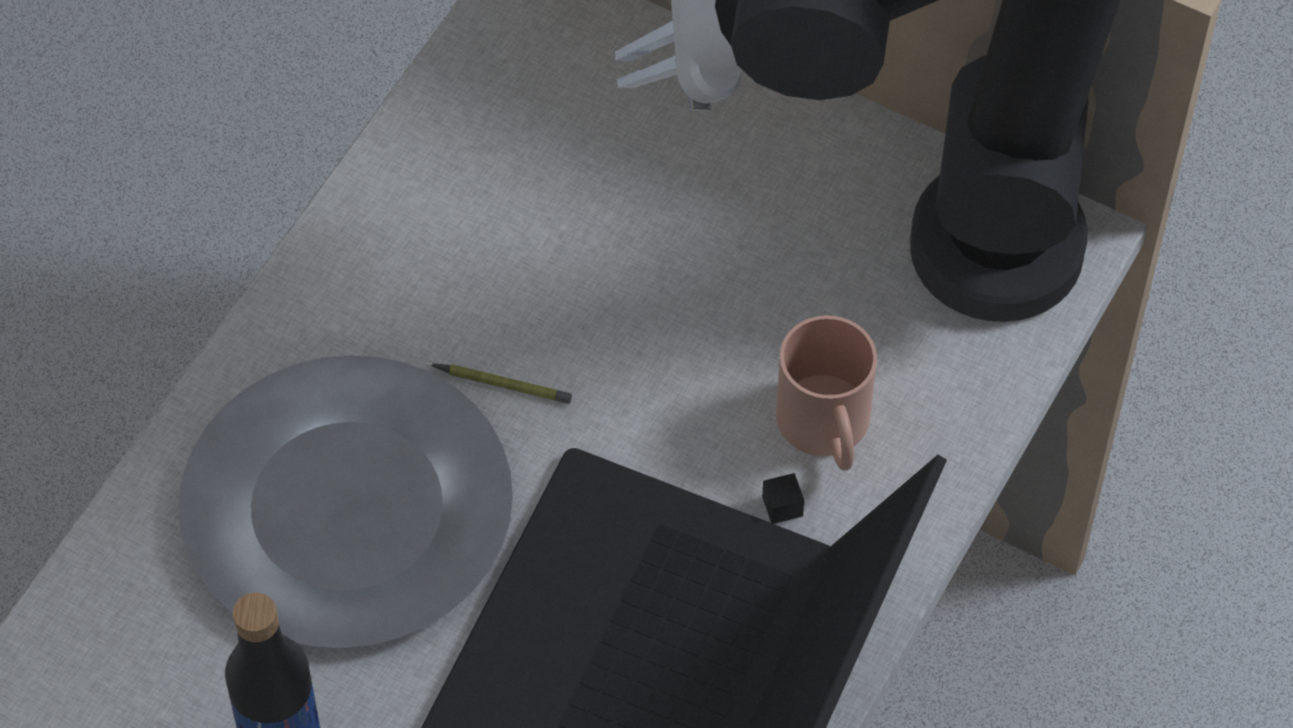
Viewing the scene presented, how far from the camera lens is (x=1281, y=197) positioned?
139.20 inches

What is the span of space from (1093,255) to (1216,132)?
857 millimetres

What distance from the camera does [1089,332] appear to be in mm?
2746

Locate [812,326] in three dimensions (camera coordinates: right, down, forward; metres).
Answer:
(0.129, -0.029, 2.637)

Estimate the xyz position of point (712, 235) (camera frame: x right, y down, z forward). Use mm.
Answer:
(54, -105, 2777)

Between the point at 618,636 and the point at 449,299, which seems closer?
the point at 618,636

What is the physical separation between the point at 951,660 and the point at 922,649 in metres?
0.03

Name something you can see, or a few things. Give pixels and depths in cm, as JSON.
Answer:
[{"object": "pen", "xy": [504, 382], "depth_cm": 269.4}, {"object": "mug", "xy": [826, 387], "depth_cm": 269.8}]

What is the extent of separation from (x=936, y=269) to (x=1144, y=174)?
186mm

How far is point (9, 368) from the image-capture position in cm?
342.1

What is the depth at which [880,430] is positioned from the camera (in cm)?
268.2

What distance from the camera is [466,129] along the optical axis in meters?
2.83

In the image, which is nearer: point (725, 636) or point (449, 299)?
point (725, 636)

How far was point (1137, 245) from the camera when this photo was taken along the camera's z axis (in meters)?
2.78

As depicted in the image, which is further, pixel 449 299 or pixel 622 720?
pixel 449 299

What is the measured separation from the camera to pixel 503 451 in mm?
2654

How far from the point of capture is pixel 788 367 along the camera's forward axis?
2.66 meters

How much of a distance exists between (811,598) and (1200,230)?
1088 mm
